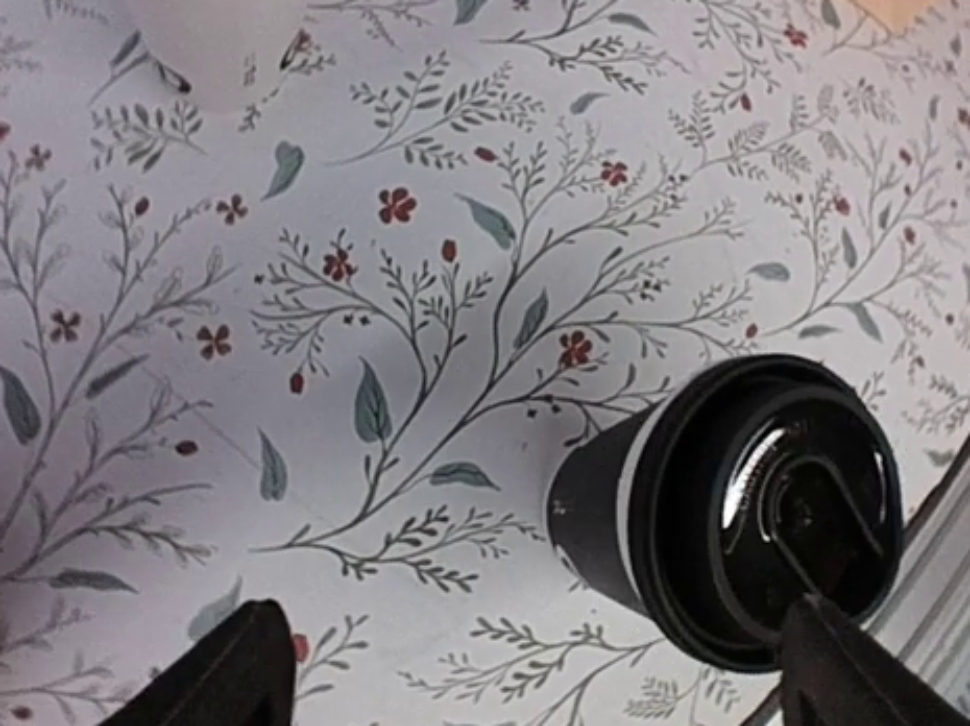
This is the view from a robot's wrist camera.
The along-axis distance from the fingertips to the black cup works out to 6.1 cm.
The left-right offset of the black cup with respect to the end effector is 5.0 cm to the right.
